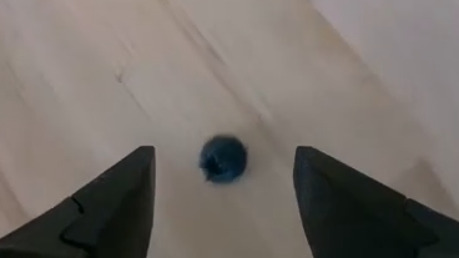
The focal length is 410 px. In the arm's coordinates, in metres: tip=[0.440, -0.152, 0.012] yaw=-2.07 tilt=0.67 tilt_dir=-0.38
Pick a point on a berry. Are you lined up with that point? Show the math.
Berry: at (223, 158)
Where the gripper would land if it went straight down: (234, 177)
Error right in the image ~ -0.003 m
Error up in the image ~ 0.005 m
Image right, in the arm's axes = (cos(yaw), sin(yaw)) = (cos(-2.07), sin(-2.07)) = (-0.479, -0.878)
Image up, in the arm's axes = (-sin(yaw), cos(yaw)) = (0.878, -0.479)
Move = error right * image right + error up * image up = -0.003 * (-0.479, -0.878) + 0.005 * (0.878, -0.479) = (0.006, 0.000) m
Target = tip + move = (0.440, -0.152) + (0.006, 0.000) = (0.446, -0.152) m
Distance to move = sqrt(0.006**2 + 0.000**2) = 0.006 m
Lined up (within 0.02 m)? 0.006 < 0.02, so yes
